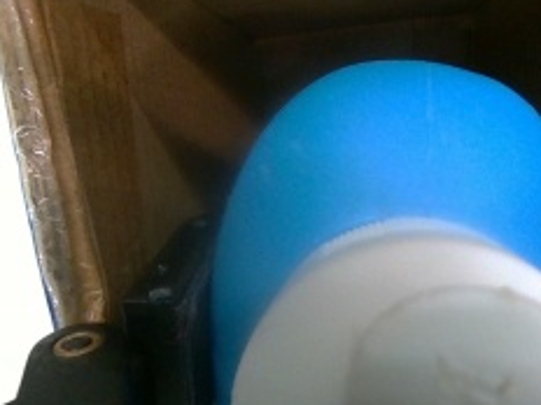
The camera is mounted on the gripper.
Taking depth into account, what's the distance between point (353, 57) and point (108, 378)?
Around 0.206 m
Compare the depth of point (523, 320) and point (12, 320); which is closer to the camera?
Point (523, 320)
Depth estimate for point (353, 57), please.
Around 0.240 m
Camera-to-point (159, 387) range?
Around 0.075 m
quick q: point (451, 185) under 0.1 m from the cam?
Yes
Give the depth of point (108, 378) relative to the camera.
Around 0.065 m
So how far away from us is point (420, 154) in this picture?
Around 0.072 m
